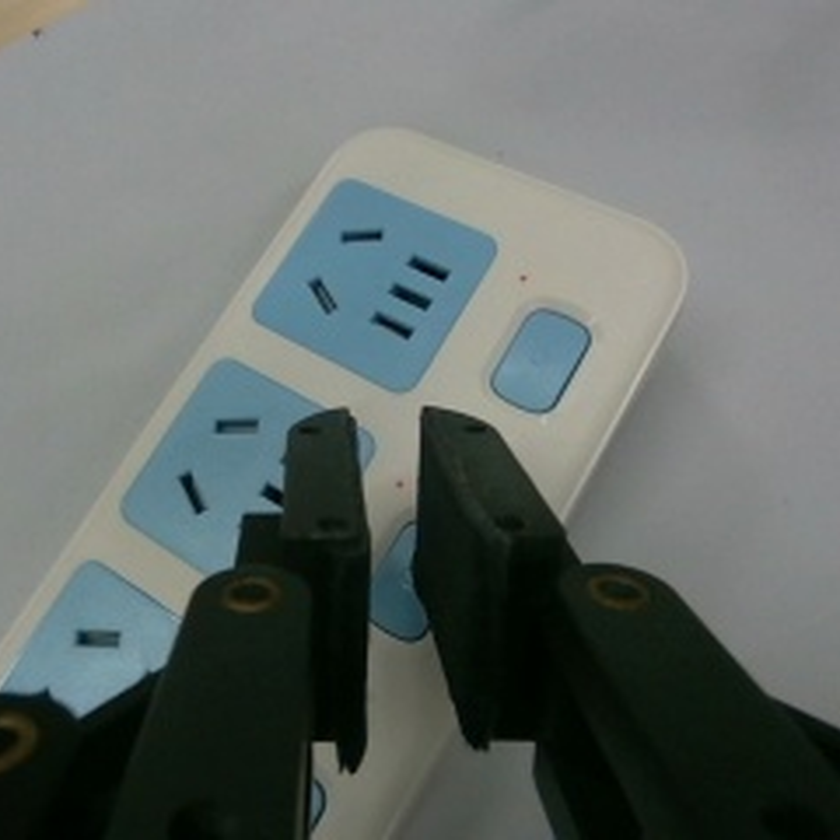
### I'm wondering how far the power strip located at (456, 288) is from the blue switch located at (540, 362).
The power strip located at (456, 288) lies at a distance from the blue switch located at (540, 362) of about 2.0 centimeters.

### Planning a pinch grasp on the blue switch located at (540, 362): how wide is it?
From the image, the width of the blue switch located at (540, 362) is estimated at 1.0 centimeters.

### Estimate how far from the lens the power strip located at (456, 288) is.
The camera is separated from the power strip located at (456, 288) by 13.3 centimeters.

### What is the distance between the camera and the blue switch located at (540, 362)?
The range from the camera to the blue switch located at (540, 362) is 12.6 centimeters.

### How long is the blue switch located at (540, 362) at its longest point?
A ruler laid along the blue switch located at (540, 362) would read about 1.7 centimeters.

